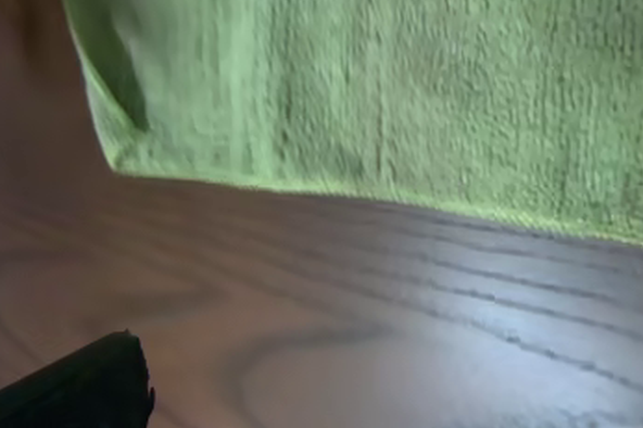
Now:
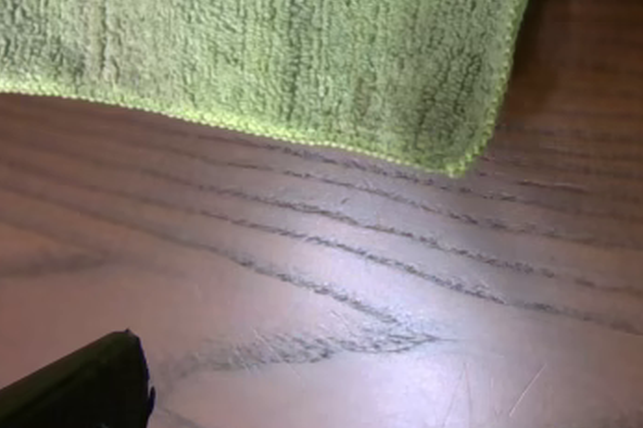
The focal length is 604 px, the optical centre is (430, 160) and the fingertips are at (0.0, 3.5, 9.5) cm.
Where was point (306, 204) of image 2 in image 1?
[571, 287]
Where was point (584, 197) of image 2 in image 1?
out of view
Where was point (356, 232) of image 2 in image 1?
[623, 314]
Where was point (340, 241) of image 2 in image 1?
[606, 322]
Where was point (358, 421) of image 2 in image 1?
out of view
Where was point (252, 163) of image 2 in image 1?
[517, 250]
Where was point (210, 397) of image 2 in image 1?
out of view
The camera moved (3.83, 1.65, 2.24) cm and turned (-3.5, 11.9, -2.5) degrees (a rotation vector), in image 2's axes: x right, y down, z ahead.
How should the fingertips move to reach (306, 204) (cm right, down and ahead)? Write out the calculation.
In image 1: (571, 287)
Lens distortion: small
With the camera's turn undone = (571, 287) rotated by (3.5, -11.9, 2.5) degrees = (438, 249)
Shift in x = 438 - 306 = 132 px
Pixels from centre = 438 - 430 = 8 px
Depth = (focal length × move right - pixels from centre × move ahead) / shift = (604 × 3.83 - 8 × 2.24) / 132 = (2313.32 - 17.92) / 132 = 2295.4 / 132 = 17.4 cm
Right of the camera = (x - centre x) × depth / focal length = (306 - 430) × 17.4 / 604 = -3.6 cm
Down from the camera = (y - centre y) × depth / focal length = (204 - 160) × 17.4 / 604 = 1.3 cm
From the fingertips = (right, down, depth) - fingertips = (-3.6, 1.3, 17.4) - (0.0, 3.5, 9.5) = (-3.6, -2.2, 7.9) cm
Between the fingers? no
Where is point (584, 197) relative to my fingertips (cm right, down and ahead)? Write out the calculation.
In image 1: out of view, so can't triangulate
Depth ≈ 14.9 cm
Right of the camera = (x - centre x) × depth / focal length = (584 - 430) × 14.9 / 604 = 3.8 cm
Down from the camera = (y - centre y) × depth / focal length = (197 - 160) × 14.9 / 604 = 0.9 cm
From the fingertips = (right, down, depth) - fingertips = (3.8, 0.9, 14.9) - (0.0, 3.5, 9.5) = (3.8, -2.6, 5.4) cm
Between the fingers? no
